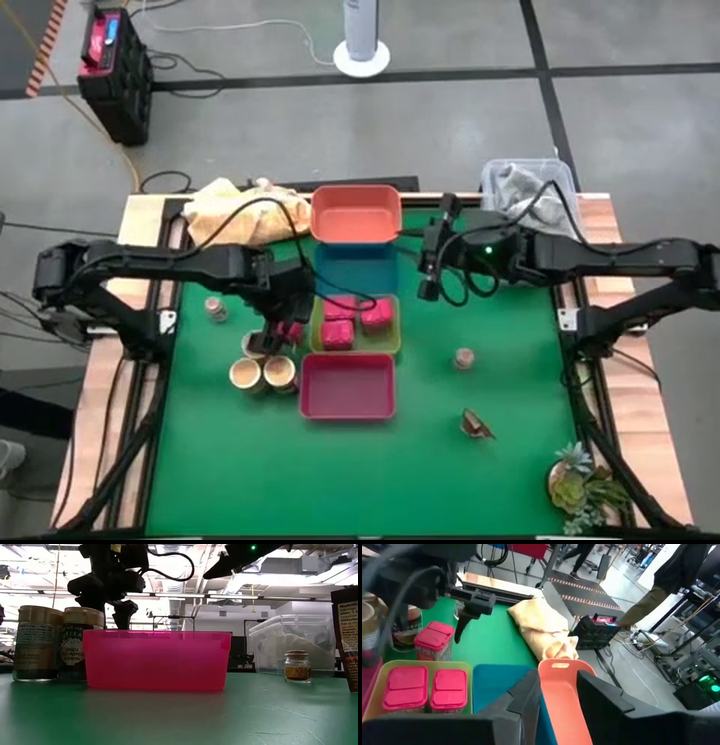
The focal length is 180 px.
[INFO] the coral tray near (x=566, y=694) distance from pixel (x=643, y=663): 2.4m
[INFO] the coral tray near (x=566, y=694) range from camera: 0.5m
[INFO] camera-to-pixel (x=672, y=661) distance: 2.7m
